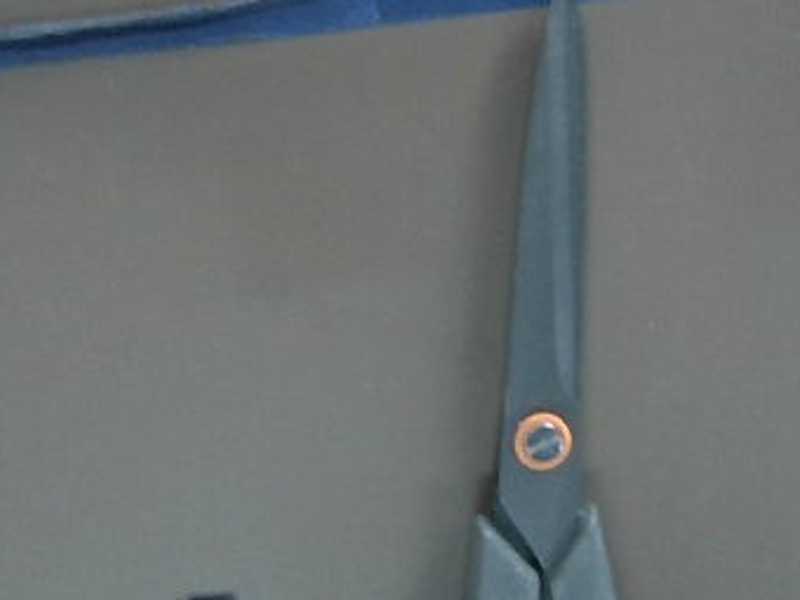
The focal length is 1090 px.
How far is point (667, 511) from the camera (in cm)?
21.0
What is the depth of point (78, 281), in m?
0.191
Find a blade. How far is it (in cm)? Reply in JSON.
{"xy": [540, 502], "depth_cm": 20.1}
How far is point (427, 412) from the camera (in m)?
0.202
